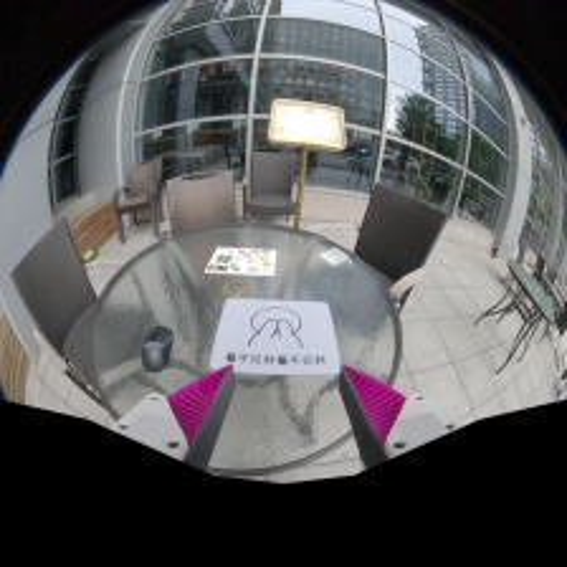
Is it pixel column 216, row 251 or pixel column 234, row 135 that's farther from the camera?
pixel column 234, row 135
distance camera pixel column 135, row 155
2.28 meters
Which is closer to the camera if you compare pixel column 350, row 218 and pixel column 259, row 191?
pixel column 259, row 191
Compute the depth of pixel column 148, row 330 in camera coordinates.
0.46 meters
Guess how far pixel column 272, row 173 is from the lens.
2.41 meters
